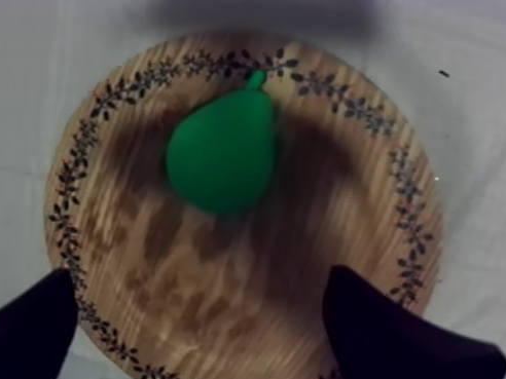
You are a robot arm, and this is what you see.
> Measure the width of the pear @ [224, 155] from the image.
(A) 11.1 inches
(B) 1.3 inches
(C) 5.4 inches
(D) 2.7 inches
D
